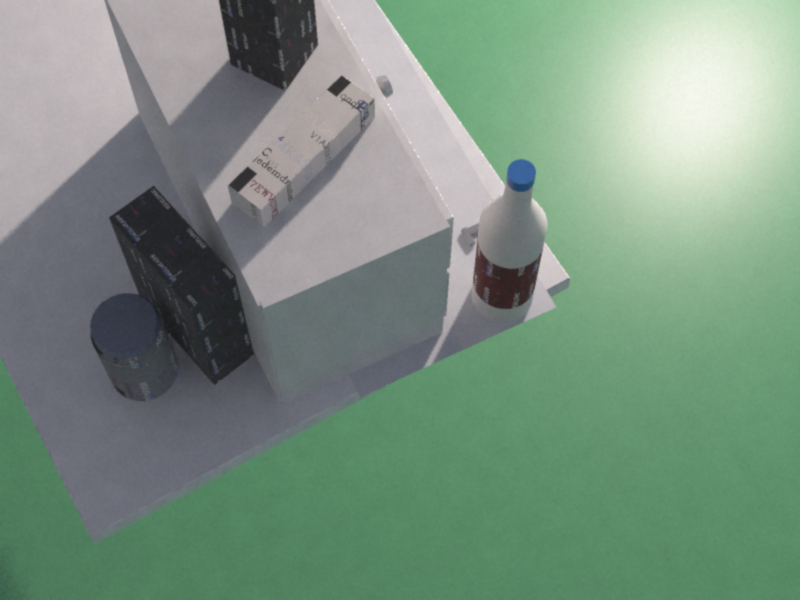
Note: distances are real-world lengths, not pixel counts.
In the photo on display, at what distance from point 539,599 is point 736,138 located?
0.942 metres

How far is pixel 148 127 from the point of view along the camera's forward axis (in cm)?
179.3

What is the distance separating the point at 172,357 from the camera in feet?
5.392

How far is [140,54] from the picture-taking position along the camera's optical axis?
5.110 ft

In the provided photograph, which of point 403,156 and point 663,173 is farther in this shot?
point 663,173

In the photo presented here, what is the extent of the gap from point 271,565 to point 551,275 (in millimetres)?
785

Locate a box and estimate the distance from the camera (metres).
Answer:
(184,283), 1.496 metres

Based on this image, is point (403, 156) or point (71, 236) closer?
point (403, 156)

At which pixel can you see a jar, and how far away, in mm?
(134, 346), 1553 mm

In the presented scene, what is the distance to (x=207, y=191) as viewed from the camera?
4.869 feet

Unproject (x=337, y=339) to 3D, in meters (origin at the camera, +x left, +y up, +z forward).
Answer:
(0.070, -0.045, 1.584)

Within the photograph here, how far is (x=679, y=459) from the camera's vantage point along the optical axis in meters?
2.327

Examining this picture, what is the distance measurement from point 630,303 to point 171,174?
38.78 inches

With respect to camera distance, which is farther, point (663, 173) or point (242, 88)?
point (663, 173)

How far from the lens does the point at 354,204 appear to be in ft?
4.848

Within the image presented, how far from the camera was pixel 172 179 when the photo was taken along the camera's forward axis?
178.0cm

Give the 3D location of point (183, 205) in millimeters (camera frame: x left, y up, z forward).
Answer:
(276, 120, 1788)

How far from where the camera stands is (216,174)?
58.77 inches

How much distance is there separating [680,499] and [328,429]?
1.938 ft
